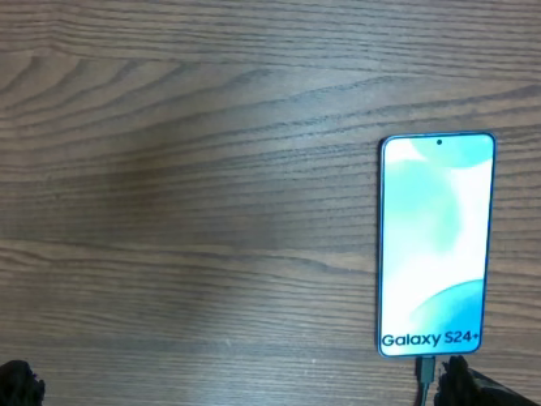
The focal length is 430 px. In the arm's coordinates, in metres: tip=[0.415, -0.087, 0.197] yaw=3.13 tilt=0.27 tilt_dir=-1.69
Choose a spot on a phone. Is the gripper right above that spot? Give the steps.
Phone: pixel (438, 165)
Spot straight below the gripper: (234, 228)
Gap right in the image ≈ 0.133 m
Gap up in the image ≈ 0.046 m
Image right, in the arm's axes = (cos(yaw), sin(yaw)) = (cos(3.13), sin(3.13)) = (-1.000, 0.012)
Image up, in the arm's axes = (-sin(yaw), cos(yaw)) = (-0.012, -1.000)
Move = gap right × image right + gap up × image up = 0.133 × (-1.000, 0.012) + 0.046 × (-0.012, -1.000) = (-0.134, -0.044) m
New position = tip + move = (0.415, -0.087) + (-0.134, -0.044) = (0.281, -0.131) m
Length of the move = √((-0.134)² + (-0.044)²) = 0.141 m
Lined up (within 0.02 m)? 0.141 ≥ 0.02, so no
